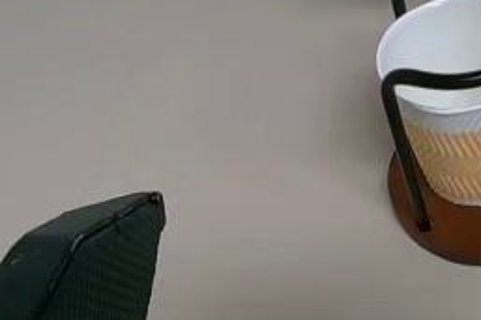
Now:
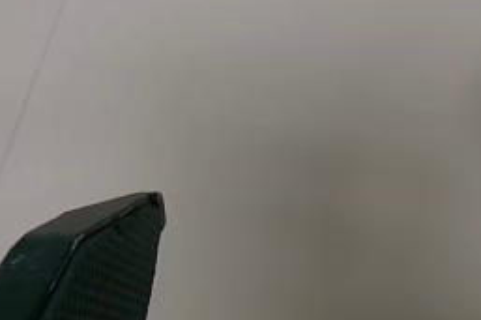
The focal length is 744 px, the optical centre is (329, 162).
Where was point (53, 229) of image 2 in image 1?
on the gripper
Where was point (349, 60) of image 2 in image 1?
out of view
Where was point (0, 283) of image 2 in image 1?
on the gripper
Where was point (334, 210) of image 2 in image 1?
out of view
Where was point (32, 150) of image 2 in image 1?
out of view
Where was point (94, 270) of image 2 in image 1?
on the gripper
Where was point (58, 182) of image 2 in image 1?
out of view
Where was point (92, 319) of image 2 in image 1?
on the gripper
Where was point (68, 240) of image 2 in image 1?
on the gripper
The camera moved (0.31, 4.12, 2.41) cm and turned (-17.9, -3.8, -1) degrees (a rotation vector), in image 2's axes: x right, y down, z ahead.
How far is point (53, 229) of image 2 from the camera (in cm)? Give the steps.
In image 1: it moves with the camera, so can't triangulate
Depth ~ 8.1 cm
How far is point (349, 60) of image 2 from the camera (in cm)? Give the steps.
In image 1: out of view, so can't triangulate
Depth ~ 32.9 cm
